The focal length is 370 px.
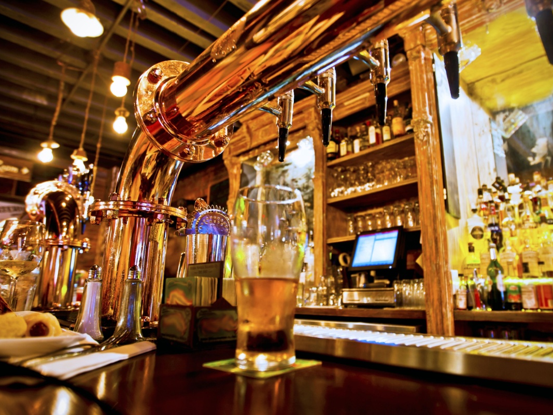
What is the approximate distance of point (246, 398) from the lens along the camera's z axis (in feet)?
1.23

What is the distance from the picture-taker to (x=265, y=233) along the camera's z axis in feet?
1.70

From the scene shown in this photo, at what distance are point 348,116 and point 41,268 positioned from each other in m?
2.54

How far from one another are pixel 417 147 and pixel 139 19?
8.65ft

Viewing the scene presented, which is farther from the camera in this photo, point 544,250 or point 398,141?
point 398,141

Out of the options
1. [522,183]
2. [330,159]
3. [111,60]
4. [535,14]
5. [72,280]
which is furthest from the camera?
[111,60]

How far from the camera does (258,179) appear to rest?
4.01 m

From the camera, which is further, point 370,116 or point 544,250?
point 370,116

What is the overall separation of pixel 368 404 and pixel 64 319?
0.95 metres

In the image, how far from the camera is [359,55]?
0.63 metres

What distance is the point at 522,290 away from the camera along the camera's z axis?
190cm

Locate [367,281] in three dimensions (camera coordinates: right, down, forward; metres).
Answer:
(0.67, 0.55, 2.73)

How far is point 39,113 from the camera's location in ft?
16.1

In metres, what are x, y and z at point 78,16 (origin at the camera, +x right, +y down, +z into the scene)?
(-1.16, -1.12, 2.17)

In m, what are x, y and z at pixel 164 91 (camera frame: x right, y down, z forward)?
(-0.26, -0.27, 0.86)

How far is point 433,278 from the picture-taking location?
6.86 ft

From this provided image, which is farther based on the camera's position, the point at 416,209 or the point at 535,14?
the point at 416,209

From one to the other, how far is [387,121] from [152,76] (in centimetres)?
229

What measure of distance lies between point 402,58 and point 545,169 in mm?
1237

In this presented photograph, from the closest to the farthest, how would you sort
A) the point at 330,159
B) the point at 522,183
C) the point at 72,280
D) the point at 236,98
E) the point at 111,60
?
1. the point at 236,98
2. the point at 72,280
3. the point at 522,183
4. the point at 330,159
5. the point at 111,60

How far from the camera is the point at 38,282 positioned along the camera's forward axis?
1.41 metres

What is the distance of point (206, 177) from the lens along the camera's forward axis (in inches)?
215

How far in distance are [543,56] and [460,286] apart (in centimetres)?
155
